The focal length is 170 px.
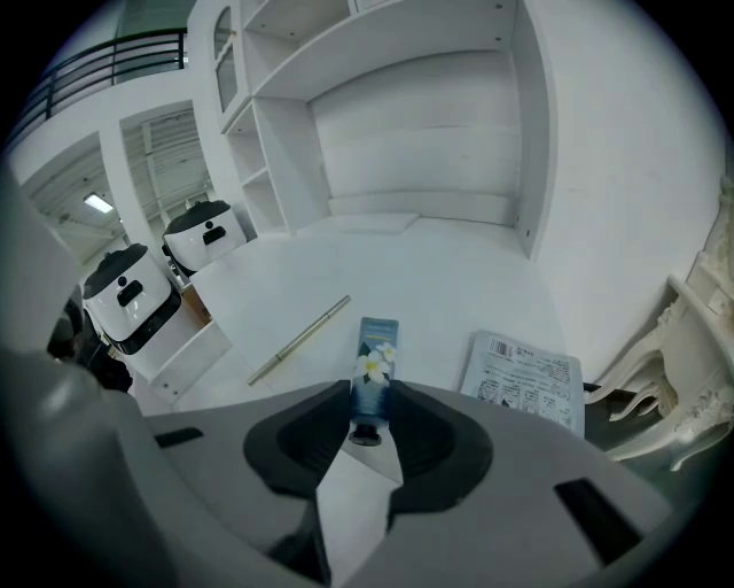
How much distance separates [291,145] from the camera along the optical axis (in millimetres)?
471

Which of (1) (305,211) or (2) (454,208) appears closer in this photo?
(2) (454,208)

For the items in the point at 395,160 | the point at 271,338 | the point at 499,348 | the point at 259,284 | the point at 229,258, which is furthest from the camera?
the point at 229,258

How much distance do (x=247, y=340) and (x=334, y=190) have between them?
68.3 cm

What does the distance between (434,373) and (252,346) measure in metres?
0.207

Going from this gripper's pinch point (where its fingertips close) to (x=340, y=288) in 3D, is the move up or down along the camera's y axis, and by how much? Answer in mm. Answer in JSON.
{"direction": "up", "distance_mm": 62}

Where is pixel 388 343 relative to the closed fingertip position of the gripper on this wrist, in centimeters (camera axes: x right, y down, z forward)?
(2.2, -1.6, 2.0)

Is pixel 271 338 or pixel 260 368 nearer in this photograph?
pixel 260 368

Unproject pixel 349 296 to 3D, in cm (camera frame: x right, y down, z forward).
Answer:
(-2.5, 0.2, 23.5)

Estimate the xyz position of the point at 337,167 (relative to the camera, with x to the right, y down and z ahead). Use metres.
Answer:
(-0.118, -0.504, 0.587)

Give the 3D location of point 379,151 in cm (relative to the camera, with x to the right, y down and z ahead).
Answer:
(3.8, -47.8, 47.7)

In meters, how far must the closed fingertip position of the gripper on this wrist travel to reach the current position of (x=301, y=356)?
0.090

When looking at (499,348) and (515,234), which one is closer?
(499,348)

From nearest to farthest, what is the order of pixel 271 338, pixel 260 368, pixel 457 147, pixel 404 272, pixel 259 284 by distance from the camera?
pixel 260 368
pixel 271 338
pixel 404 272
pixel 259 284
pixel 457 147

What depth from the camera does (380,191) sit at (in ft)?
1.850

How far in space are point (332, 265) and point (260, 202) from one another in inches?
25.40

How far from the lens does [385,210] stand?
586 millimetres

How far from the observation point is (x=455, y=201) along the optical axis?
44.8 centimetres

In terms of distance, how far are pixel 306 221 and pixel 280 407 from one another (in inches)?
26.98

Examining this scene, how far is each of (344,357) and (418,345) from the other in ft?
0.240

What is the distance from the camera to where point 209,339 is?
0.315 metres

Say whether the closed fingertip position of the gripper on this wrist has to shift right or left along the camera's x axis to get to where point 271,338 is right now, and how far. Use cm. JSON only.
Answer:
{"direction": "left", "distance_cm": 11.3}

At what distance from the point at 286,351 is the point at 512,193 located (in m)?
0.620

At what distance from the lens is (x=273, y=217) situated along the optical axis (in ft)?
2.402

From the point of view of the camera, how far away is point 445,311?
19.2 centimetres

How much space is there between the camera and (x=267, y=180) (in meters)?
0.610

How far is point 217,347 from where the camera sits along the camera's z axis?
1.085 feet
